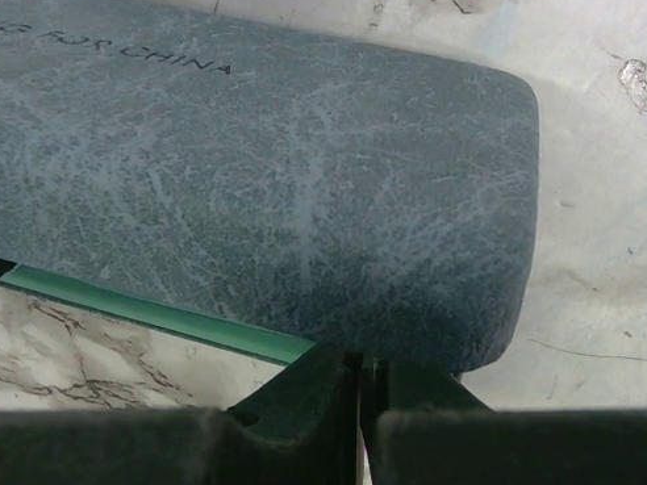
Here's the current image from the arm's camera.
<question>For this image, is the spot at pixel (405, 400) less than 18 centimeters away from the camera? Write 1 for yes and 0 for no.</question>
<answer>1</answer>
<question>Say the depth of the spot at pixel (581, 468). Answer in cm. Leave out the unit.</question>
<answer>3.0</answer>
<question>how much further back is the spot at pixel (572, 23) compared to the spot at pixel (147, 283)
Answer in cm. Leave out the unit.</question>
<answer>3.9</answer>
